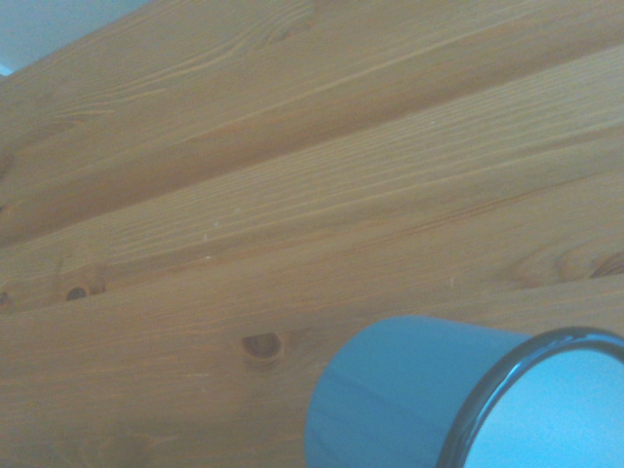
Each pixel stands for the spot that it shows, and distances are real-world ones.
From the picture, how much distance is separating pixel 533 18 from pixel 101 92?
30.1cm

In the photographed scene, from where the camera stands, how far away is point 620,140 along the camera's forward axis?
0.880ft

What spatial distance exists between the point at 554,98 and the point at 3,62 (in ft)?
1.42

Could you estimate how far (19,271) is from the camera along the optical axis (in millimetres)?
415

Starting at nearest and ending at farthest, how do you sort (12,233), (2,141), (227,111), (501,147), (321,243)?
(501,147)
(321,243)
(227,111)
(12,233)
(2,141)

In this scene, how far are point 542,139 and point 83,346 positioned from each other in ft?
0.95

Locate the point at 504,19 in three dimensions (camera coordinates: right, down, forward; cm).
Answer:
(10.1, -11.3, 31.3)

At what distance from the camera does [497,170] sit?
0.953 ft

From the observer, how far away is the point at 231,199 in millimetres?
358

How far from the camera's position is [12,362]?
39.0 cm

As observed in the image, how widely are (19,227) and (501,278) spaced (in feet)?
1.10

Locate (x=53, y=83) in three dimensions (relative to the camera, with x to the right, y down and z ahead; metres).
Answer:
(-0.203, -0.119, 0.469)

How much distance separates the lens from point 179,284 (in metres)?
0.35

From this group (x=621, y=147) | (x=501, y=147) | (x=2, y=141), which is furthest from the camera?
(x=2, y=141)

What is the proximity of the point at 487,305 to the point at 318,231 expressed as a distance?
0.325 feet

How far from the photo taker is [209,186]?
369mm

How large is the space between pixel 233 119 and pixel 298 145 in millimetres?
56

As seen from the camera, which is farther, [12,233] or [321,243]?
[12,233]

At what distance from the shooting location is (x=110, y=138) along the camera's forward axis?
1.379ft

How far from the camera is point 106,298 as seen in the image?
37.3 cm

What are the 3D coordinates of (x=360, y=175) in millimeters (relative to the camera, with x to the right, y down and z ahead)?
(26, -33, 324)

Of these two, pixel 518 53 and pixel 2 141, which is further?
pixel 2 141
